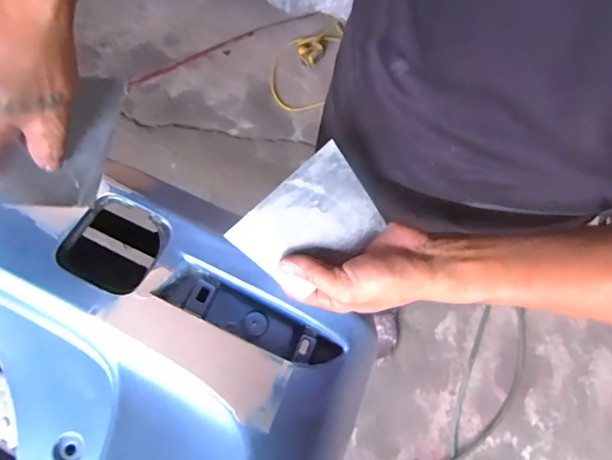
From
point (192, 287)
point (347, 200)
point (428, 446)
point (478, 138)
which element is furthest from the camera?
point (428, 446)

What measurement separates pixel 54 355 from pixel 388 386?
96.2 centimetres

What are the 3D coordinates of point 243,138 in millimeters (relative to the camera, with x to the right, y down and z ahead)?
(-205, -298, 1408)

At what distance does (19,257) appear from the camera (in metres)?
0.388

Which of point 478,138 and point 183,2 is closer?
point 478,138

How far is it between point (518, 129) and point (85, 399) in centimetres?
42.5

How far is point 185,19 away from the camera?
1.464m

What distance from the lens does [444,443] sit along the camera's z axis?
113.6 cm

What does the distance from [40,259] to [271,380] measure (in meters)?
0.235

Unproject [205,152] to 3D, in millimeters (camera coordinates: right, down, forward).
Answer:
(-322, -248, 1381)

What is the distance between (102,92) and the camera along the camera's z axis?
0.351m

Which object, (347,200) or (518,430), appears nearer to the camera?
(347,200)

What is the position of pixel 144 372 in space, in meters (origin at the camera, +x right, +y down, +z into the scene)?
(-0.139, 0.123, 0.373)

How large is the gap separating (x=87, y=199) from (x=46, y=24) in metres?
0.173

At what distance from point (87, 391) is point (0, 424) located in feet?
0.278

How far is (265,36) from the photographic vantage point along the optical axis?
1.506 meters

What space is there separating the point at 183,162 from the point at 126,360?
3.461ft

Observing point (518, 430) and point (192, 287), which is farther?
point (518, 430)

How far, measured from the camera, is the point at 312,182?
37.2cm

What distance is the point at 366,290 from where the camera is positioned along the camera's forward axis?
13.51 inches

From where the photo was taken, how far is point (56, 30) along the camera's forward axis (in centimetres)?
26.1

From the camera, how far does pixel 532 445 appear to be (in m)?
1.118

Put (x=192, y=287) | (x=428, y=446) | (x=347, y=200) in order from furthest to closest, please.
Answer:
(x=428, y=446) > (x=192, y=287) > (x=347, y=200)
